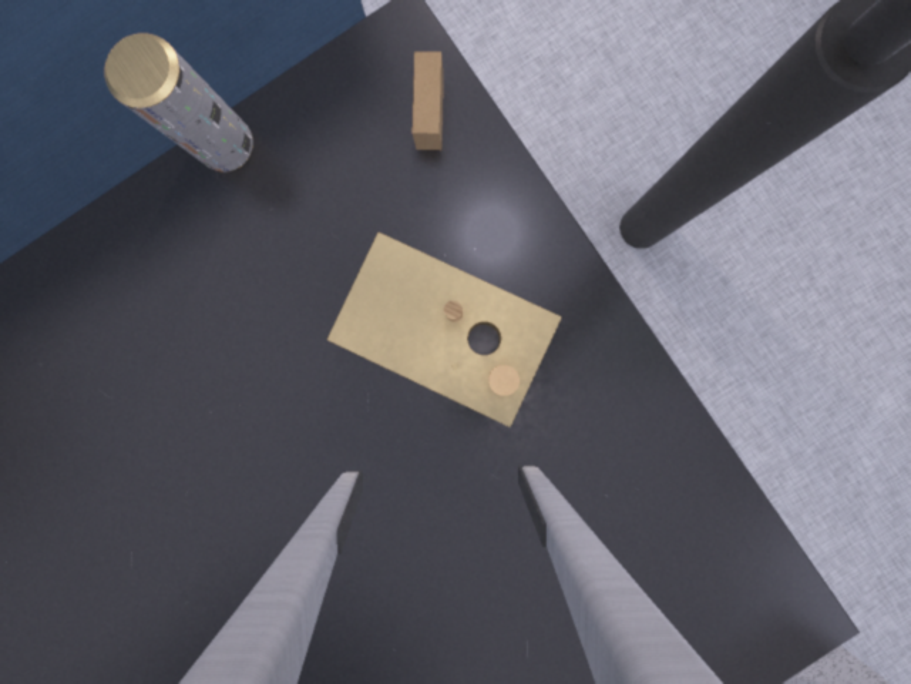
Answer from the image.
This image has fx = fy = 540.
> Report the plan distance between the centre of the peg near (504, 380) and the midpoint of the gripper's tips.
around 4 centimetres
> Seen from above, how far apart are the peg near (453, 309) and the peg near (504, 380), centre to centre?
around 7 centimetres
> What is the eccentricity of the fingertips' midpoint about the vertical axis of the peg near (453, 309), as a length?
around 8 centimetres
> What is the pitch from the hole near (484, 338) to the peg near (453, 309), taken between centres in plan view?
around 3 centimetres
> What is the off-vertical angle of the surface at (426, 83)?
around 90 deg
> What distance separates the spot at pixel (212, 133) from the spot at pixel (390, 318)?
around 21 centimetres
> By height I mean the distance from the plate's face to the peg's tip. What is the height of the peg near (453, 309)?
around 3 centimetres
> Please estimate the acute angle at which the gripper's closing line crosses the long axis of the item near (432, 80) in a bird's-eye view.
around 87 deg
